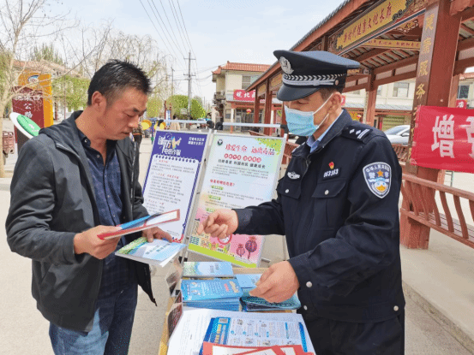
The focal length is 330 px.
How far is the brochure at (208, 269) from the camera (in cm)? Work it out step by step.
Edges: (182, 269), (232, 269)
Actual span ≈ 28.7 cm
Span in pixels = 232 − 182 = 50 px
Distance from the camera = focal length × actual span / span in pixels = 330 × 28.7 / 50 = 189.4 cm
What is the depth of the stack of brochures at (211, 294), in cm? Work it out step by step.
Edges: (181, 293), (242, 293)
Actual span ≈ 28.6 cm
Span in pixels = 242 − 181 = 61 px
Distance from the camera = focal length × actual span / span in pixels = 330 × 28.6 / 61 = 154.7 cm
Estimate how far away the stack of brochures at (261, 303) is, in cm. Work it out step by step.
Edges: (240, 300), (299, 301)
Actual span ≈ 27.2 cm
Span in pixels = √((299 − 240)² + (301 − 300)²) = 59 px
Distance from the camera = focal length × actual span / span in pixels = 330 × 27.2 / 59 = 152.1 cm
